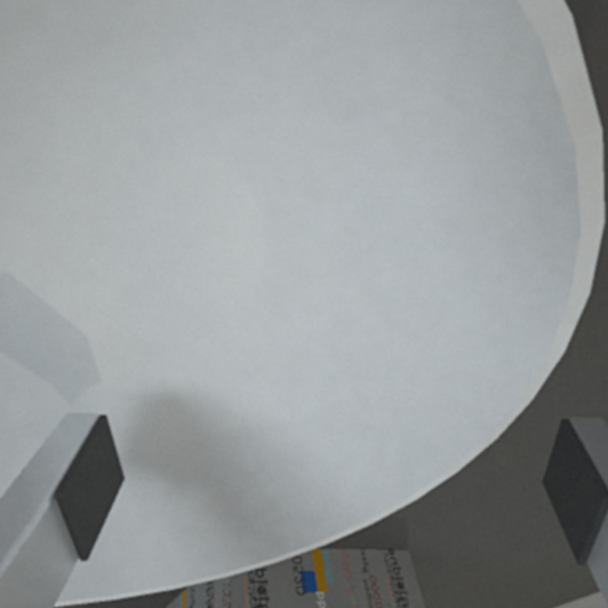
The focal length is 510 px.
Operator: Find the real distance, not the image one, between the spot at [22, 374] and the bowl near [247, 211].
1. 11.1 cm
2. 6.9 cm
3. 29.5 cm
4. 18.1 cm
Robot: 2. 6.9 cm
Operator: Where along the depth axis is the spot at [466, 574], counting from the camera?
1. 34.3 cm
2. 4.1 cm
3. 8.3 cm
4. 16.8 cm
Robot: 1. 34.3 cm
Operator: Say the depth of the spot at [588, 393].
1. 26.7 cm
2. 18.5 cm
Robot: 2. 18.5 cm
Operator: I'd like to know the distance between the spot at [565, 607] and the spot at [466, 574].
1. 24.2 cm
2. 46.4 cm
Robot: 1. 24.2 cm
